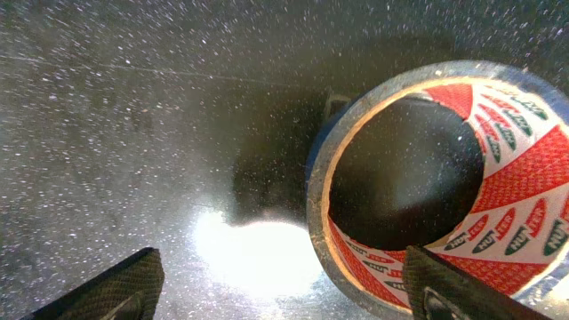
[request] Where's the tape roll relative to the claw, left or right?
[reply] Right
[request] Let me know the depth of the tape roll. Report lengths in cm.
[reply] 11.0 centimeters
